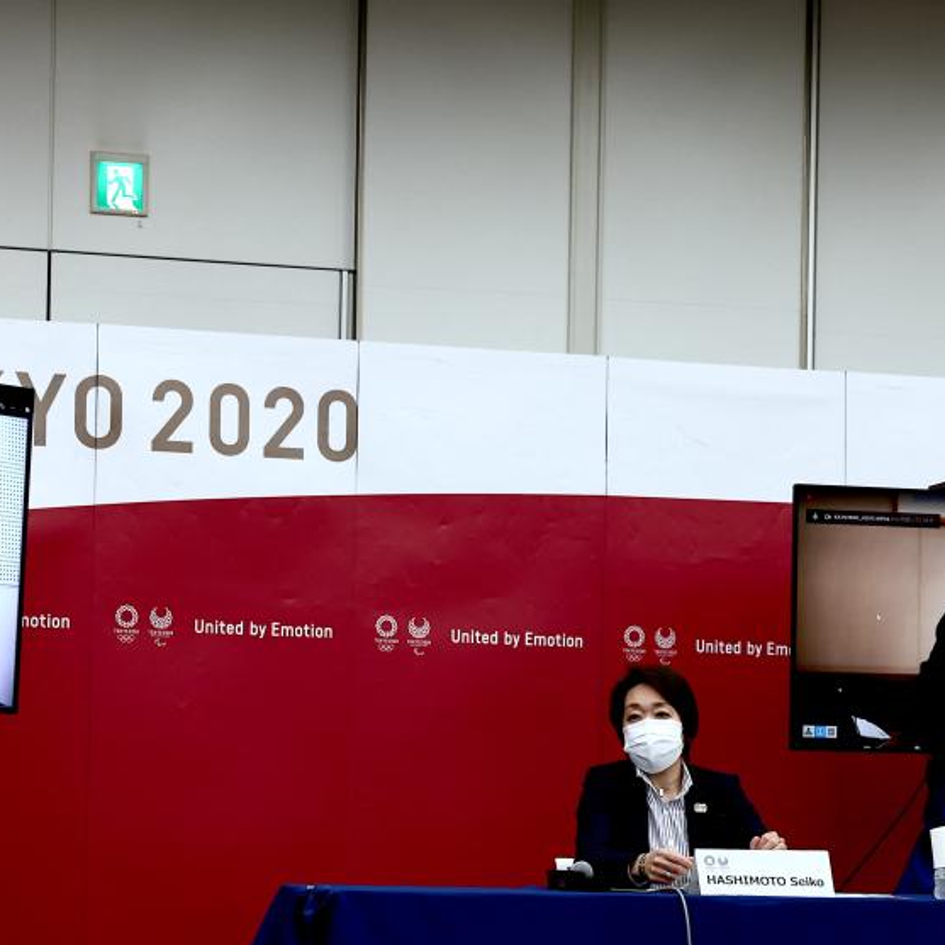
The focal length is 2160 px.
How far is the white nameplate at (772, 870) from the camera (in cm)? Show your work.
Opposite edges: (694, 873), (832, 873)
Physical size ≈ 26.6 cm
Apparent size = 832 - 694 = 138 px
Depth = focal length × physical size / apparent size = 2160 × 26.6 / 138 = 416.3 cm
